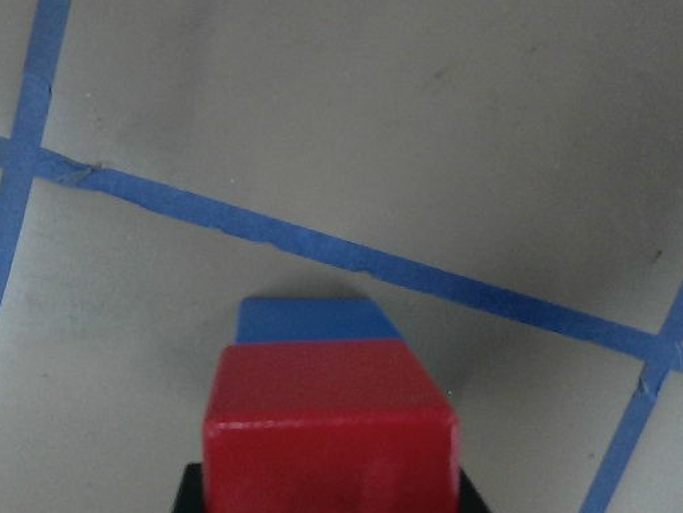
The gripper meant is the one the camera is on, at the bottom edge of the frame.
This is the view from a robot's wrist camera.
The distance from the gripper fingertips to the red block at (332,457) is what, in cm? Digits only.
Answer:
4.3
